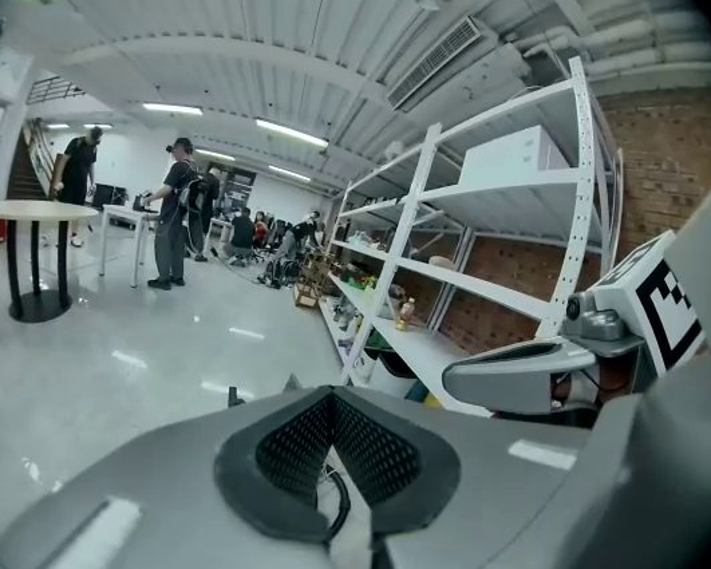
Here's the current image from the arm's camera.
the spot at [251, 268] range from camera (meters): 3.7
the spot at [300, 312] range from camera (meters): 2.5
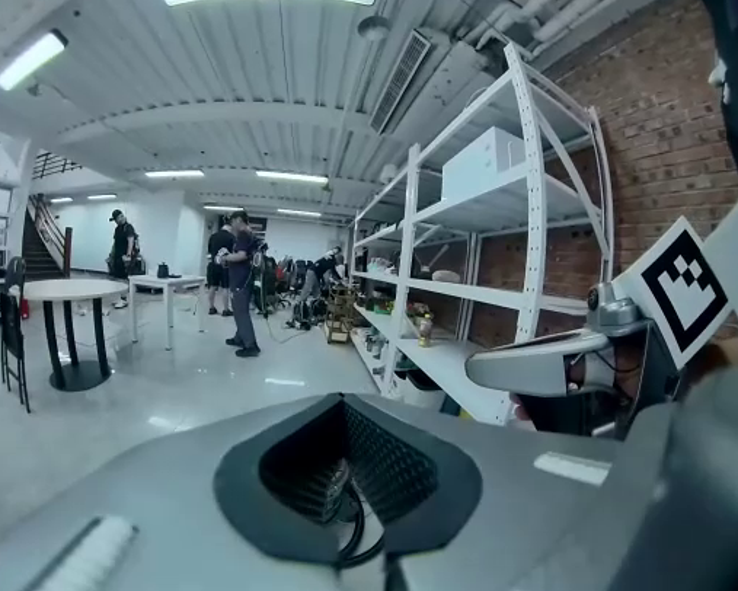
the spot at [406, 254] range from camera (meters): 1.5
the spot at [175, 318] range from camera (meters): 2.7
